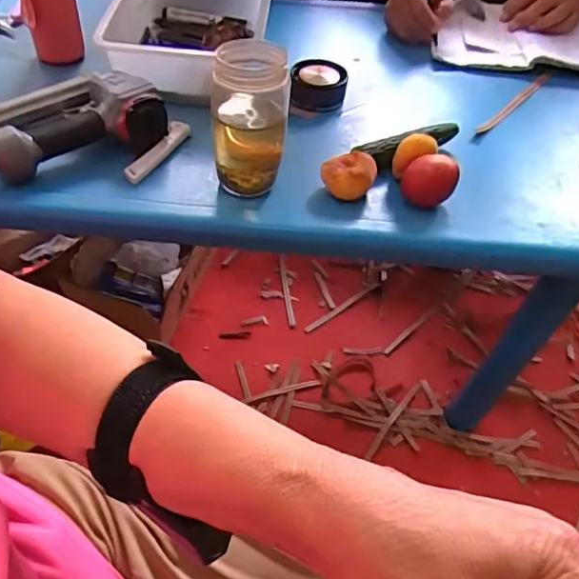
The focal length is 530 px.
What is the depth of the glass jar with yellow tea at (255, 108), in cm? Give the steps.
Endpoints: (252, 38), (245, 198)
Real size ≈ 16.6 cm
Size in the image = √((252 - 245)² + (198 - 38)²) = 160 px
Distance = focal length × real size / size in the image = 530 × 16.6 / 160 = 55.0 cm
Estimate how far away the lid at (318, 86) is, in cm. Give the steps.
Endpoints: (290, 86), (347, 86)
Real size ≈ 7.4 cm
Size in the image = 347 - 290 = 57 px
Distance = focal length × real size / size in the image = 530 × 7.4 / 57 = 68.8 cm
